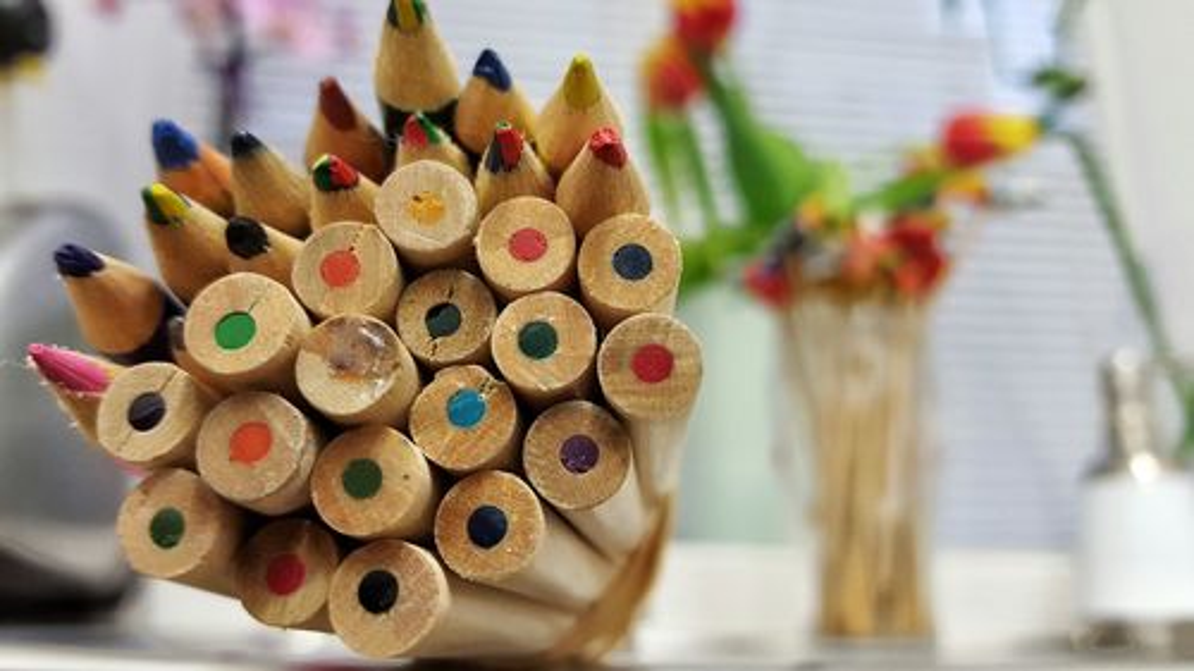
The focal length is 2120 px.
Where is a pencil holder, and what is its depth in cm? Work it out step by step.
Pixel: (863, 457)
Opposite edges: (848, 292), (879, 636)
Apparent size = √((879 - 848)² + (636 - 292)²) = 345 px
Real size ≈ 10.6 cm
Depth = focal length × real size / apparent size = 2120 × 10.6 / 345 = 65.1 cm
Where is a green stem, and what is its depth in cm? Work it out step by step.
Pixel: (698, 173)
Opposite edges: (684, 120), (715, 228)
Apparent size = √((715 - 684)² + (228 - 120)²) = 112 px
Real size ≈ 3.6 cm
Depth = focal length × real size / apparent size = 2120 × 3.6 / 112 = 68.1 cm
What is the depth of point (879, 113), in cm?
79.6
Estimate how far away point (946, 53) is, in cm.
79.7
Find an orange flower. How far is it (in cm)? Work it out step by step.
Pixel: (987, 137)
Opposite edges: (942, 144), (1039, 130)
Apparent size = √((1039 - 942)² + (144 - 130)²) = 98 px
Real size ≈ 3.2 cm
Depth = focal length × real size / apparent size = 2120 × 3.2 / 98 = 69.2 cm
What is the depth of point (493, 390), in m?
0.397
